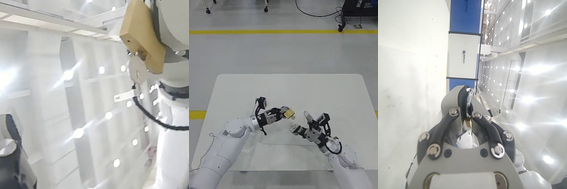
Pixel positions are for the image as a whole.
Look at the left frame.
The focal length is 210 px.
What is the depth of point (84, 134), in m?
4.889
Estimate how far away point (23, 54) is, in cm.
376.9
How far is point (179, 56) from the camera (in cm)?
18.8
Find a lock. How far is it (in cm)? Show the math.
Position in the image: (143, 34)
Edge pixels: (124, 44), (155, 32)
Apparent size = √((155 - 124)² + (44 - 32)²) = 33 px
Real size ≈ 2.4 cm
Depth = focal length × real size / apparent size = 210 × 2.4 / 33 = 15.3 cm
